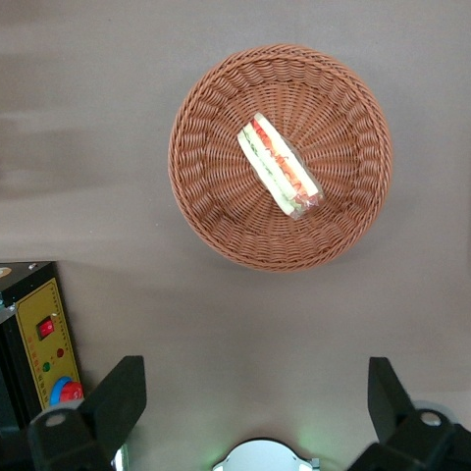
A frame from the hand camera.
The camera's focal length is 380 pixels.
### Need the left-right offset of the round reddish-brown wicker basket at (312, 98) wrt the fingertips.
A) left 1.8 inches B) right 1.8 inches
B

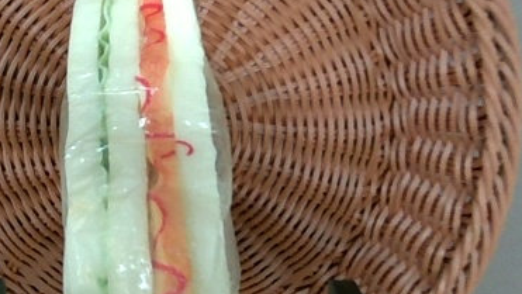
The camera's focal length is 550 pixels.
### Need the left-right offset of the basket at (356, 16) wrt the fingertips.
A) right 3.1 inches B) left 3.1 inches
A

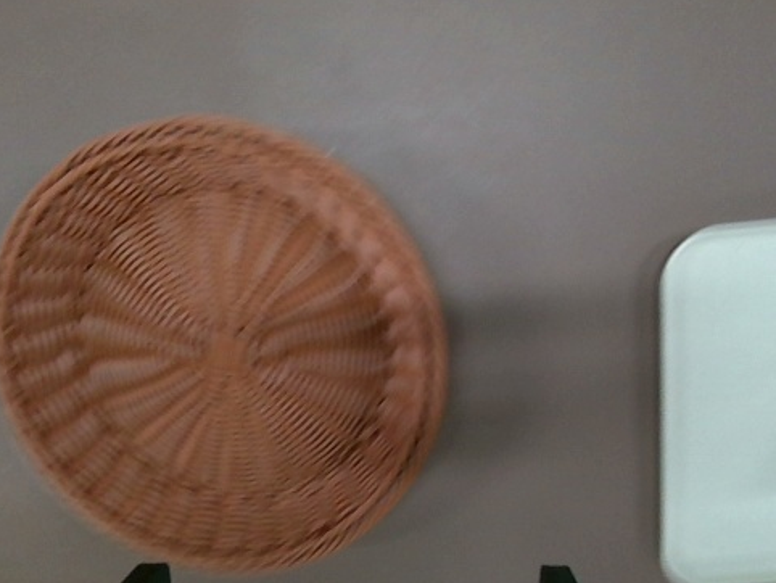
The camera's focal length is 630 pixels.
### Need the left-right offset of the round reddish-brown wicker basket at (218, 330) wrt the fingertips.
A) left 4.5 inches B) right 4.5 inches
A

